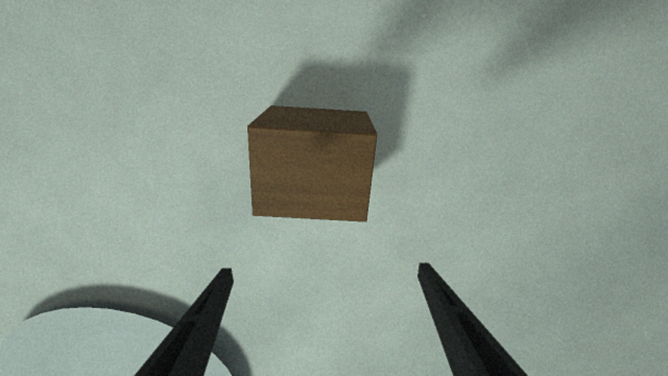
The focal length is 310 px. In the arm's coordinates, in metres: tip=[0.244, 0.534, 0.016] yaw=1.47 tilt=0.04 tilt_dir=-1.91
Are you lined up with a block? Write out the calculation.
Block: at (311, 163)
Where the gripper would land: (329, 193)
Offset right in the image ≈ -0.010 m
Offset up in the image ≈ 0.017 m
Image right, in the arm's axes = (cos(yaw), sin(yaw)) = (cos(1.47), sin(1.47)) = (0.101, 0.995)
Image up, in the arm's axes = (-sin(yaw), cos(yaw)) = (-0.995, 0.101)
Move = offset right × image right + offset up × image up = -0.010 × (0.101, 0.995) + 0.017 × (-0.995, 0.101) = (-0.018, -0.008) m
Target = tip + move = (0.244, 0.534) + (-0.018, -0.008) = (0.226, 0.526) m
Distance to move = √((-0.018)² + (-0.008)²) = 0.01970 m
Lined up (within 0.02 m)? 0.01970 < 0.02, so yes
